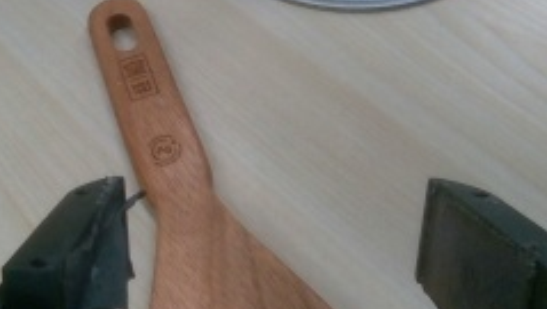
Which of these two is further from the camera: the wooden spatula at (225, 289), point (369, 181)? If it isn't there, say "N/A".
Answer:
Point (369, 181).
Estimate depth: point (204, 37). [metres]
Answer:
About 0.202 m.
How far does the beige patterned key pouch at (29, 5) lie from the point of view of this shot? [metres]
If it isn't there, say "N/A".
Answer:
N/A
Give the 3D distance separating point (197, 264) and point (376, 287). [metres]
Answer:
About 0.056 m.
